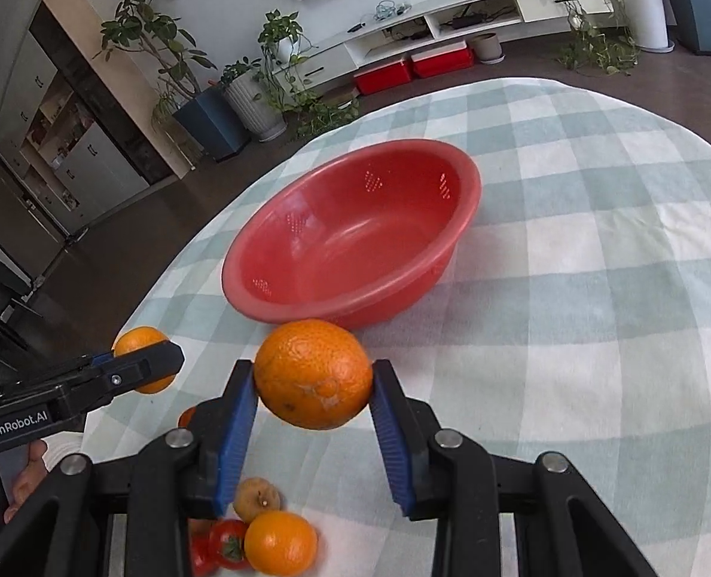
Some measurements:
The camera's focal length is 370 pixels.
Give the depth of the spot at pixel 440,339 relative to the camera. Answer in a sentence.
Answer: The distance from the camera to the spot at pixel 440,339 is 22 centimetres.
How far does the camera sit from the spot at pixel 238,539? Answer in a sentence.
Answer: Seen from the camera, the spot at pixel 238,539 lies at a depth of 15 centimetres.
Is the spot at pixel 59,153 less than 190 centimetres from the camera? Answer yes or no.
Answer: no
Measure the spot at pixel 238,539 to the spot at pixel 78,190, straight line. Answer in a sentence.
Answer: In the real scene, the spot at pixel 238,539 and the spot at pixel 78,190 are separated by 495 centimetres, point to point.
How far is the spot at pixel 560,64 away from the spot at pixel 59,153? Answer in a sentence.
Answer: A straight line from the spot at pixel 560,64 to the spot at pixel 59,153 would be 509 centimetres long.
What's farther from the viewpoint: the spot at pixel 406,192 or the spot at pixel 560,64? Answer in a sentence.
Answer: Out of the spot at pixel 406,192 and the spot at pixel 560,64, the one further from the camera is the spot at pixel 560,64.
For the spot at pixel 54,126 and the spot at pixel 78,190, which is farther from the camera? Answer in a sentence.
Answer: Between the spot at pixel 54,126 and the spot at pixel 78,190, the more distant from the lens is the spot at pixel 78,190.
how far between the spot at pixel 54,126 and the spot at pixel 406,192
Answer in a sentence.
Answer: Taking depth into account, the spot at pixel 54,126 and the spot at pixel 406,192 are 468 centimetres apart.
